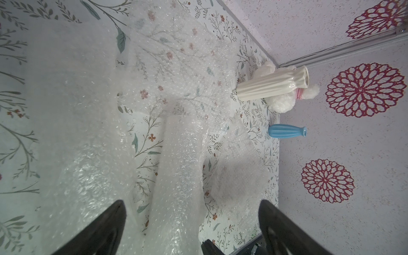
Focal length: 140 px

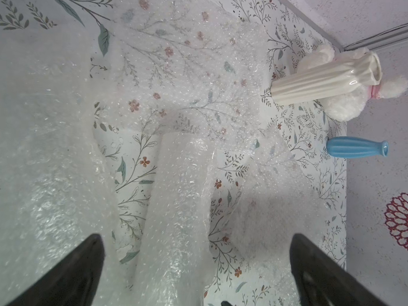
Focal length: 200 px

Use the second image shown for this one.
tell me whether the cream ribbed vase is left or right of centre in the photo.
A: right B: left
A
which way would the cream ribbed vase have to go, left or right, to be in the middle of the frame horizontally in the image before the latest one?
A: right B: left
B
